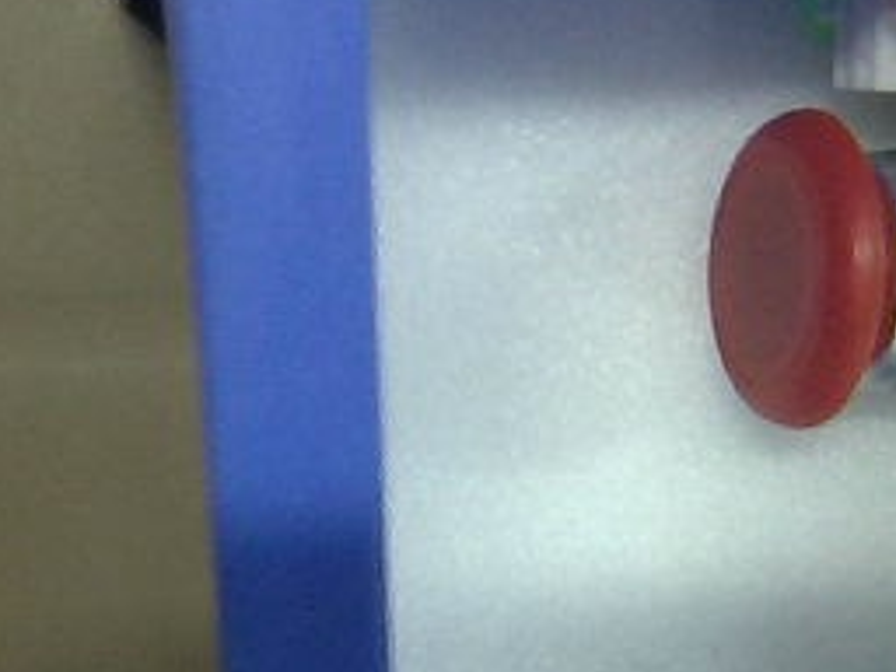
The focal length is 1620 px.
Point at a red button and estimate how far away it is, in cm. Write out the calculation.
Location: (806, 246)
Endpoints: (805, 110), (805, 425)
Span in the image = 425 - 110 = 315 px
Actual span ≈ 3.9 cm
Distance = focal length × actual span / span in the image = 1620 × 3.9 / 315 = 20.1 cm
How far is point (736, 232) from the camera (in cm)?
21.0
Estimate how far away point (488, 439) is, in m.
0.226
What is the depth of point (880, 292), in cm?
18.6
